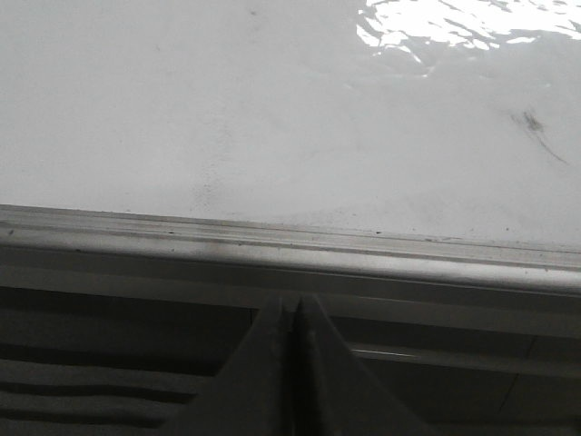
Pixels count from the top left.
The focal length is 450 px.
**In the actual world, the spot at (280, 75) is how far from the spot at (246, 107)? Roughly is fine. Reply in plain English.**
Straight line: 23 millimetres.

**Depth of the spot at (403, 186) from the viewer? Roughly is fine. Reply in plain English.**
212 millimetres, roughly.

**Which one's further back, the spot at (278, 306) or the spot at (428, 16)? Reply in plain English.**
It would be the spot at (428, 16).

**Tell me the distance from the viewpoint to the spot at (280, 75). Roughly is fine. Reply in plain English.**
Approximately 222 millimetres.

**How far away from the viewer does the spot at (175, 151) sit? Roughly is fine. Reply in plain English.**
Depth: 222 millimetres.

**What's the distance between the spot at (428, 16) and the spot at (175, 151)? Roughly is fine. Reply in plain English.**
About 140 millimetres.

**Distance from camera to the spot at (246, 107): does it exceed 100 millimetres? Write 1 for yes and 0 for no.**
1

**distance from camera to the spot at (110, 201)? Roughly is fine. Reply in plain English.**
221 millimetres.

